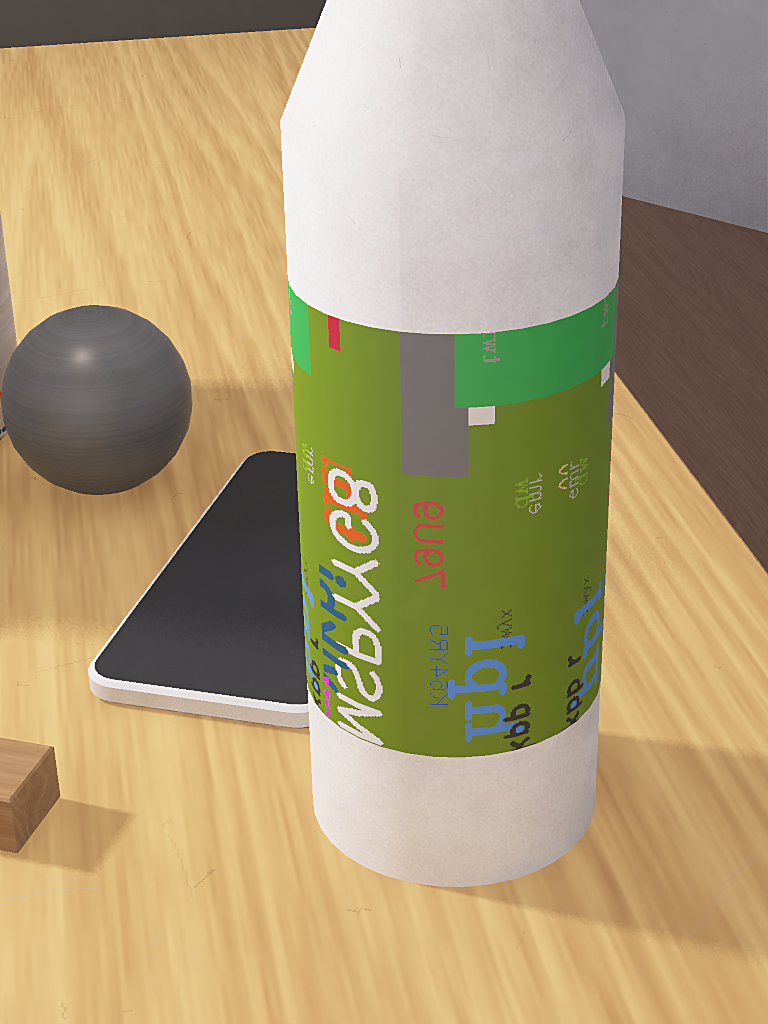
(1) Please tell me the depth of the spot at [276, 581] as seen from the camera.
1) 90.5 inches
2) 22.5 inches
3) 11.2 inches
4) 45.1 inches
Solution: 2)
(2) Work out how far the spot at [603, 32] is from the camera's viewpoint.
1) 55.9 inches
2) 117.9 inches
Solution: 2)
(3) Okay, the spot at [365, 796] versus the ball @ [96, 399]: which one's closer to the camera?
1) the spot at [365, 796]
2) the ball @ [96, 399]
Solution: 1)
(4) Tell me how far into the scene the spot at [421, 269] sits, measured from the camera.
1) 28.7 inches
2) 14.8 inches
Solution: 2)
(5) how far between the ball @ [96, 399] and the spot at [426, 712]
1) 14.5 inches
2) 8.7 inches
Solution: 2)
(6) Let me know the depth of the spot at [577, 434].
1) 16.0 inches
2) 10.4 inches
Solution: 1)
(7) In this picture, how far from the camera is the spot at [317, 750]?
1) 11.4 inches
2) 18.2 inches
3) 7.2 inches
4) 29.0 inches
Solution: 2)
